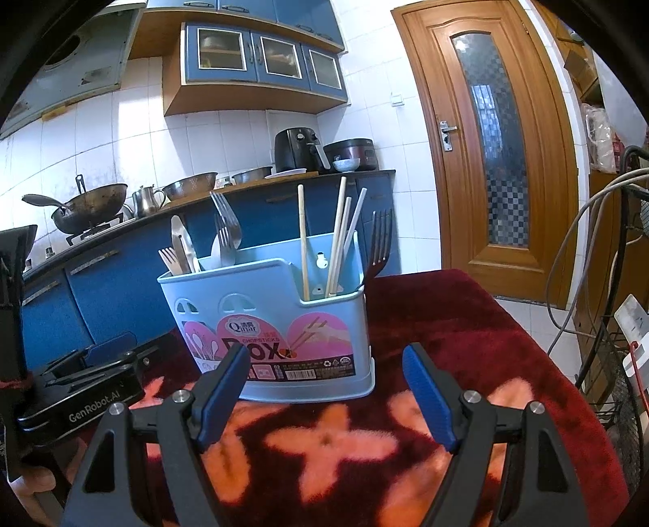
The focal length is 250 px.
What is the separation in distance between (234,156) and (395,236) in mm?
1085

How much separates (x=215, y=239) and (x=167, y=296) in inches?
3.04

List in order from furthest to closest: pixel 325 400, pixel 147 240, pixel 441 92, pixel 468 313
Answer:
pixel 441 92, pixel 147 240, pixel 468 313, pixel 325 400

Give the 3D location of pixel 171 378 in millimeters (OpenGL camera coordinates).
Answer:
(-203, -127, -267)

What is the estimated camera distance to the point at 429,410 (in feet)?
0.267

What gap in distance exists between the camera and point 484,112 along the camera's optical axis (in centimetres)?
88.5

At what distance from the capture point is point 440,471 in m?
0.118

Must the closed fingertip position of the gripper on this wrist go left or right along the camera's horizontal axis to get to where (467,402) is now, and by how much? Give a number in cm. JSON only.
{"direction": "right", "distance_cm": 4.8}

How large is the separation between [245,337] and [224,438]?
97 mm

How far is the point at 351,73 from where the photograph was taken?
1.231 meters

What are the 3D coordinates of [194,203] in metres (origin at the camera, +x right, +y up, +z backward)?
(-0.370, 0.223, -0.612)

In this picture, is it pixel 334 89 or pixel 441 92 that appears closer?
pixel 441 92

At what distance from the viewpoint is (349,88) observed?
4.262 ft

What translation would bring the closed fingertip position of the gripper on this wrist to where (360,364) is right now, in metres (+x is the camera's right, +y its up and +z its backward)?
(0.029, -0.034, -0.075)

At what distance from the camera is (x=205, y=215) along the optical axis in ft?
2.134

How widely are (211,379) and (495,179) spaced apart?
4.818 feet

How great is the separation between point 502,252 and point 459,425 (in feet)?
4.820

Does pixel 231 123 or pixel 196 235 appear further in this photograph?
pixel 231 123

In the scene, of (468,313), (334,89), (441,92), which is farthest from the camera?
(334,89)

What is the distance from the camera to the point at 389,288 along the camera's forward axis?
1.376 ft

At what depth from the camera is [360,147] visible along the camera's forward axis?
49.35 inches

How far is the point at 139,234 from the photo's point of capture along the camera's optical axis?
1.673 feet

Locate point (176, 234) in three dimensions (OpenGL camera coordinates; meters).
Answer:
(-0.168, 0.055, -0.243)

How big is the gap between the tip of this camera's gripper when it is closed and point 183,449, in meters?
0.090

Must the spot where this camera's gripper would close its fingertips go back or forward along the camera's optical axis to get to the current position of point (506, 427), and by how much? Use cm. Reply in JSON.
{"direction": "back", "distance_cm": 7.1}

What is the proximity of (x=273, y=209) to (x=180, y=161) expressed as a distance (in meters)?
0.632

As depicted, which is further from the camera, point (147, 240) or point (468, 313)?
point (147, 240)
